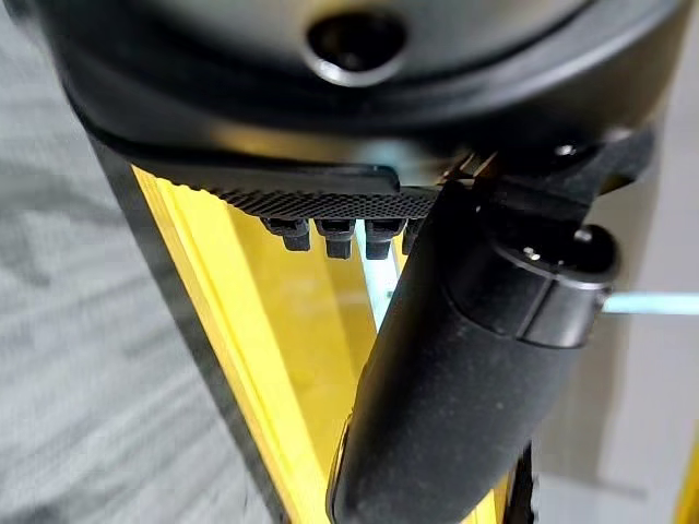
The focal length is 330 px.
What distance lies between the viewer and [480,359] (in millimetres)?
64

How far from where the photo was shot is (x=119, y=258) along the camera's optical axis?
59.1 centimetres

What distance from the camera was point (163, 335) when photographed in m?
0.66

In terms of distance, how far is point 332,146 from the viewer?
5.7cm

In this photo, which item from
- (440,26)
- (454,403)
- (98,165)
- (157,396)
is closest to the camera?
(440,26)

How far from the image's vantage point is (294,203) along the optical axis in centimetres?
9.2

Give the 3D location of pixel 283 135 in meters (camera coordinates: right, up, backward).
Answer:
(-0.013, 0.024, -0.055)

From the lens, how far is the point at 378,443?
80 millimetres

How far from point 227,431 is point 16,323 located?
1.582 feet

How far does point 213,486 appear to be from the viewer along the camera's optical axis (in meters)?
0.79

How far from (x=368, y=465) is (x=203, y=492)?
2.923 feet

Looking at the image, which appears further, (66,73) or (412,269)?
(412,269)

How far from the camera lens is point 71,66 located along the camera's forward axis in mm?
46

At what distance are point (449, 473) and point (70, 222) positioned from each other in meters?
0.68

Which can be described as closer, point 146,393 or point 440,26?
point 440,26

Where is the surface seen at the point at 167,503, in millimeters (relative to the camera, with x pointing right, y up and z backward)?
(-401, -468, -691)

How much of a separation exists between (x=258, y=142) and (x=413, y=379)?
55 millimetres

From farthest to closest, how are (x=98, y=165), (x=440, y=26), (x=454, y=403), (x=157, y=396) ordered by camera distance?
(x=157, y=396)
(x=98, y=165)
(x=454, y=403)
(x=440, y=26)

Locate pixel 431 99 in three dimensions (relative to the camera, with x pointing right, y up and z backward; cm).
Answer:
(1.0, 2.6, -4.8)

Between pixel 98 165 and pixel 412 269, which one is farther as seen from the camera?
pixel 98 165

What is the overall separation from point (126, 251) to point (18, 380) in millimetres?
243

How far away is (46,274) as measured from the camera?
0.51 meters
